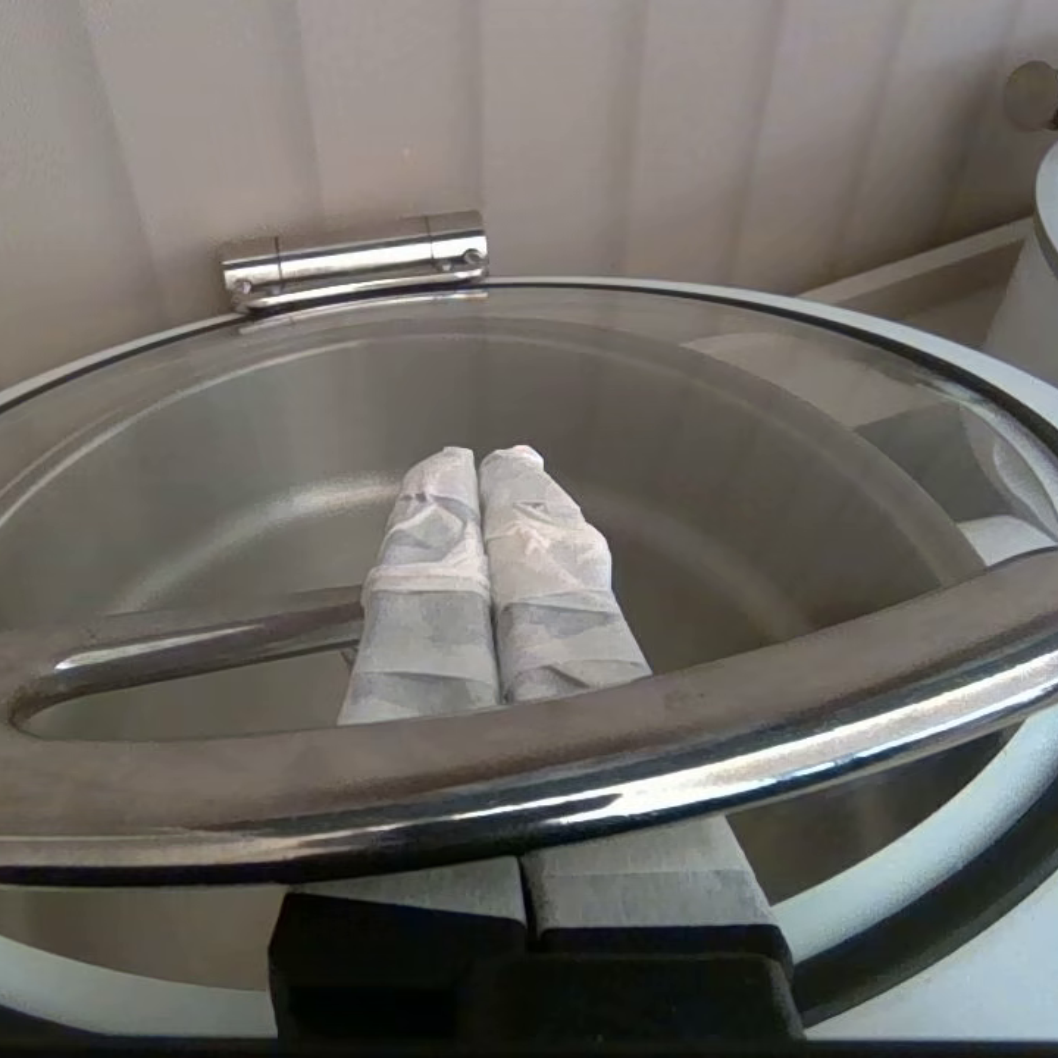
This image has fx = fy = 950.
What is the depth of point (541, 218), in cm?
47.1
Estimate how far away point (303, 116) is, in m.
0.399
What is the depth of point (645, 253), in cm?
51.2
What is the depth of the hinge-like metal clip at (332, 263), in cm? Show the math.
Actual size: about 12.2 cm
Opposite edges: (222, 279), (487, 243)
Size in pixels = sqrt((487 - 222)^2 + (279 - 243)^2) = 267 px
Depth = focal length * actual size / size in pixels = 950 * 12.2 / 267 = 43.4 cm
